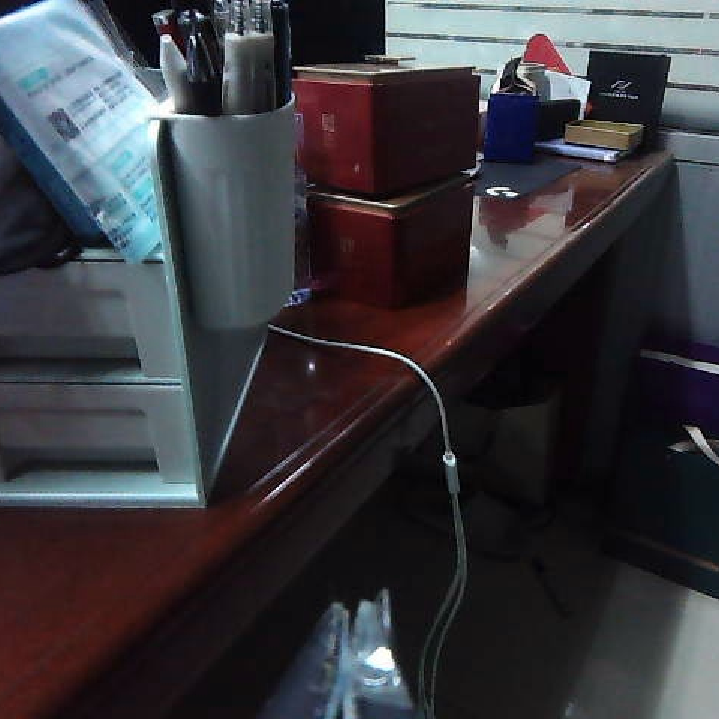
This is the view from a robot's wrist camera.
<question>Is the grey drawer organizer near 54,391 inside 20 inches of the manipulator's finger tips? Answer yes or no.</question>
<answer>yes</answer>
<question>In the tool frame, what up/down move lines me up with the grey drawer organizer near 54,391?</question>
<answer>down 4.0 inches</answer>
